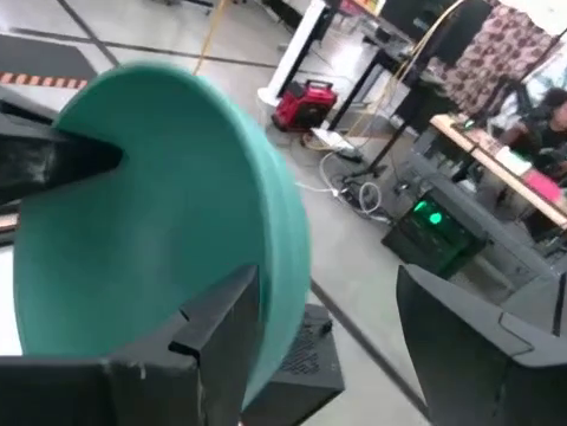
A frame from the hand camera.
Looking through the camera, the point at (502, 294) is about 2.6 m away.
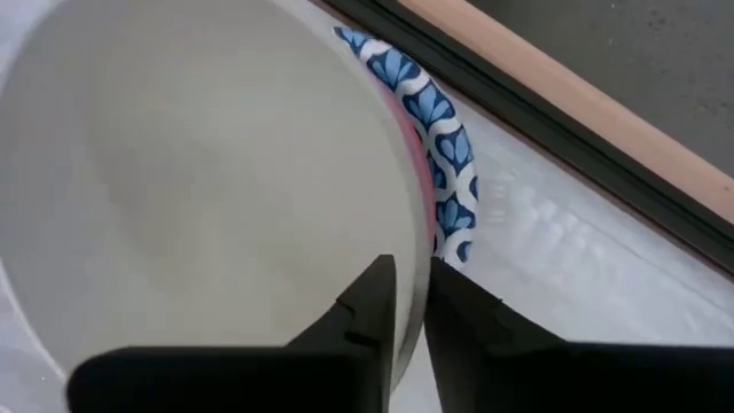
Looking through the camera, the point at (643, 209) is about 0.2 m away.
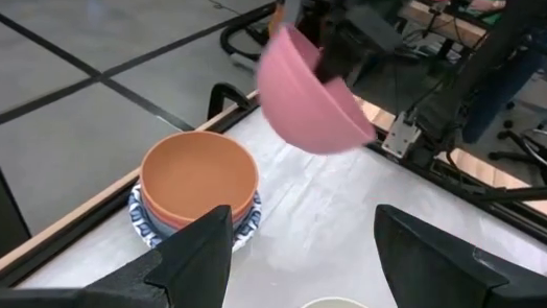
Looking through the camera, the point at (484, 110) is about 2.1 m away.
